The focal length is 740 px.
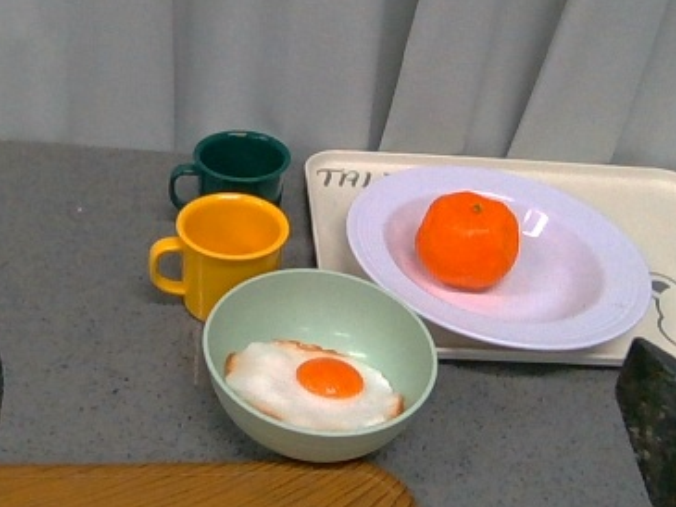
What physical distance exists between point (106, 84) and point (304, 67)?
184mm

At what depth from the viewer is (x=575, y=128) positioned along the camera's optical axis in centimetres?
71.7

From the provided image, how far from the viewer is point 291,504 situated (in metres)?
0.388

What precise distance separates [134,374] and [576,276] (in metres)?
0.349

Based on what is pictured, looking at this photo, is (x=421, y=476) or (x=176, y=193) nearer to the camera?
(x=421, y=476)

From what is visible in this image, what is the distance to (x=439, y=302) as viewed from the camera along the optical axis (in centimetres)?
53.2

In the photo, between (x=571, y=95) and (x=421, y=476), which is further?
(x=571, y=95)

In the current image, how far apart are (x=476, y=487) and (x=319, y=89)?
1.256 ft

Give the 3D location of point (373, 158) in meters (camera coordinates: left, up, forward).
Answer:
(-0.032, 0.092, 0.716)

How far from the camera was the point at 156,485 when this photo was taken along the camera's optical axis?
382 mm

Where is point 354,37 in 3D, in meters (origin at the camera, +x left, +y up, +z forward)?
(-0.014, 0.189, 0.647)

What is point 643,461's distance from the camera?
0.101m

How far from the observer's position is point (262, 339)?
475mm

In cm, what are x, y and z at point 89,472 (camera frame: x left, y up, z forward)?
(13.2, -11.7, 38.2)

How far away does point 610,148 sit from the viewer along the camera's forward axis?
2.409 ft

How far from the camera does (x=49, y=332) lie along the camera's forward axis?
485 millimetres

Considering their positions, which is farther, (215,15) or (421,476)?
(215,15)

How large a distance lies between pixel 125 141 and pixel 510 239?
37.1 cm

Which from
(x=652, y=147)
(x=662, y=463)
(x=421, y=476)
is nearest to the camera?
(x=662, y=463)

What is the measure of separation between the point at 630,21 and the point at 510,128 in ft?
0.446

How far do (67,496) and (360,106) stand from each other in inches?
17.42

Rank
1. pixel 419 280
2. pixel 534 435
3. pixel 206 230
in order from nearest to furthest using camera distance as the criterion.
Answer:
pixel 534 435 < pixel 206 230 < pixel 419 280

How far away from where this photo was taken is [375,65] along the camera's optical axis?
26.29 inches
